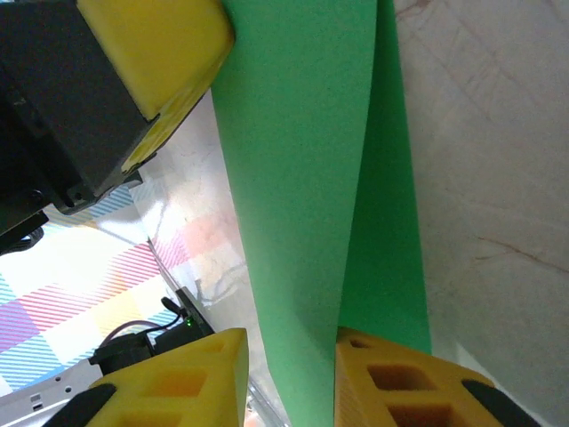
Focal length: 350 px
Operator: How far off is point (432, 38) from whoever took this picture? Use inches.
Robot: The depth is 2.4 in.
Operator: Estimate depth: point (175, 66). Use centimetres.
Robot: That's 10.0 cm.
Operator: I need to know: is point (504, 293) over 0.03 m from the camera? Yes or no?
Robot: yes
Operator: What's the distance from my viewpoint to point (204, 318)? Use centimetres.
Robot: 46.2 cm, roughly.
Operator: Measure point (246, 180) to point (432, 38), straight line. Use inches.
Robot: Looks like 3.6 in.
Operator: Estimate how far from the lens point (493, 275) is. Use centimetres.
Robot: It's roughly 6.9 cm from the lens.
